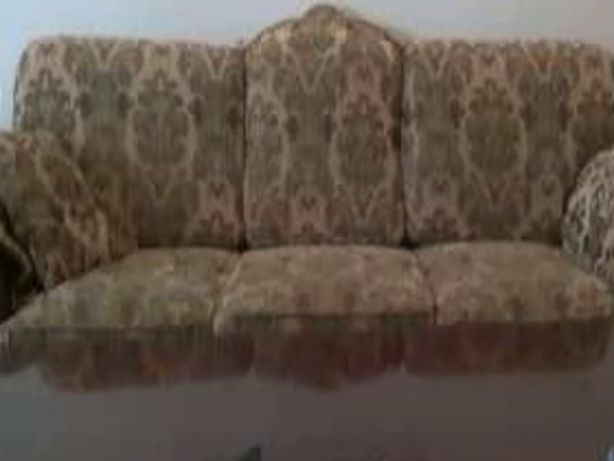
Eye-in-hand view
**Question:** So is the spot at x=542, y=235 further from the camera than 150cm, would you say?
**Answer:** yes

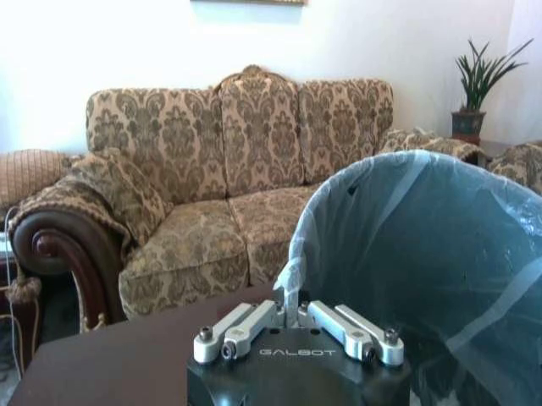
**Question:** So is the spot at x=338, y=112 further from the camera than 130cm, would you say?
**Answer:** yes

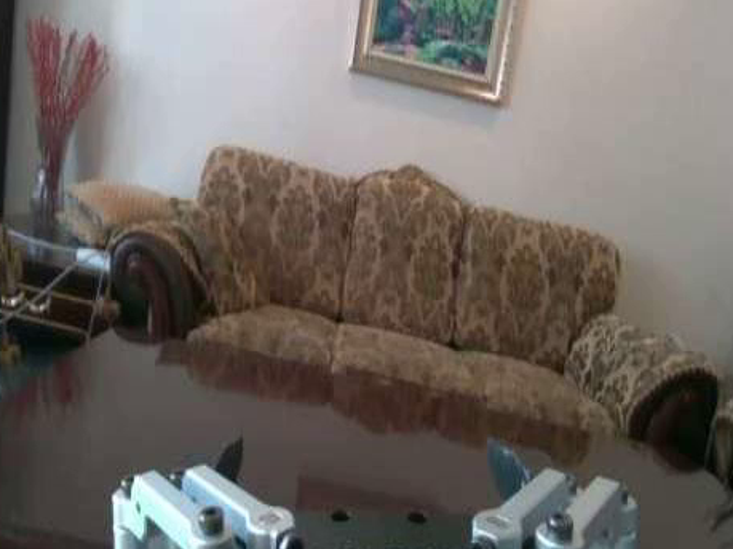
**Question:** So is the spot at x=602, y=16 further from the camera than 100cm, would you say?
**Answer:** yes

